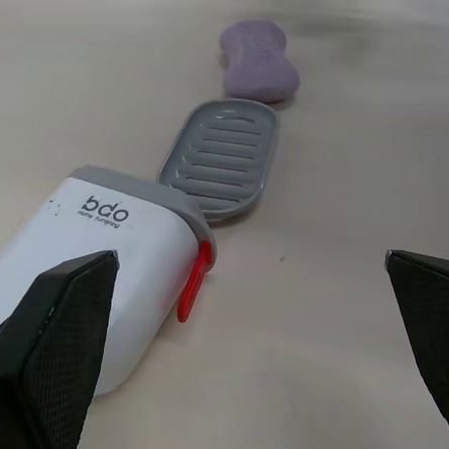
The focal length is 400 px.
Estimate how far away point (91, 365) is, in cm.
8.2
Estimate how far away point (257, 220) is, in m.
0.181
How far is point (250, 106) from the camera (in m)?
0.237
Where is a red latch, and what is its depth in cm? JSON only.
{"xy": [201, 266], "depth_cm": 15.2}
